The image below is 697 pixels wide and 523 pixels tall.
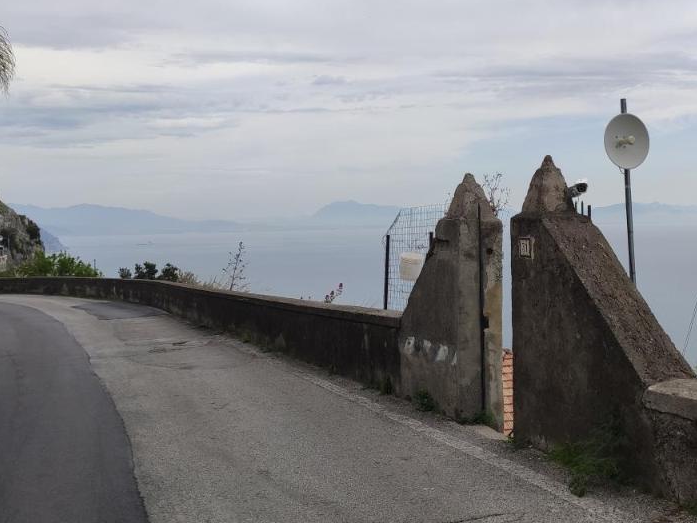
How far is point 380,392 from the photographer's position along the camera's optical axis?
34.0ft

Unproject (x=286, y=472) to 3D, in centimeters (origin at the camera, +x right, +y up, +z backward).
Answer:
(-47, -161, -711)

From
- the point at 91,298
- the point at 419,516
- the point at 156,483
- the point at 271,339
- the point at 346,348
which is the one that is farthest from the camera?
the point at 91,298

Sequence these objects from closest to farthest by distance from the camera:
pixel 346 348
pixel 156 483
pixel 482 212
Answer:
pixel 156 483
pixel 482 212
pixel 346 348

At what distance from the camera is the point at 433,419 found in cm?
880

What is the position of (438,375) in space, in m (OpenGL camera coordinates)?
(0.89, -1.12, -8.98)

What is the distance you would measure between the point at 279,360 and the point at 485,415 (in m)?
5.79

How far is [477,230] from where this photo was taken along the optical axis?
8.57 metres

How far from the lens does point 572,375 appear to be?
21.5 feet

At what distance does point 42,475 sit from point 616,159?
5.55 m

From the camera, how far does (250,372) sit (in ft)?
41.4

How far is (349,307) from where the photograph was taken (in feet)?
40.9

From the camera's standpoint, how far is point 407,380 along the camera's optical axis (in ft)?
31.9

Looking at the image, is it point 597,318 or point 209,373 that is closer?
point 597,318

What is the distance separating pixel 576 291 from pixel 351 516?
2.18 metres

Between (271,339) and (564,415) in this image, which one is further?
(271,339)

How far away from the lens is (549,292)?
6.74 m

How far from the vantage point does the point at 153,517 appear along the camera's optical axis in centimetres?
609

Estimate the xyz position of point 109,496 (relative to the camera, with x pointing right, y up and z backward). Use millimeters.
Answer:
(-1684, -1657, -6657)

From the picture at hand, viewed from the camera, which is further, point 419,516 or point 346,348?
point 346,348

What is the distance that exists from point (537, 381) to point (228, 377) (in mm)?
6075

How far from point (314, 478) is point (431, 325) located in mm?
2634

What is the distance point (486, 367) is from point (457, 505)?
2.59m
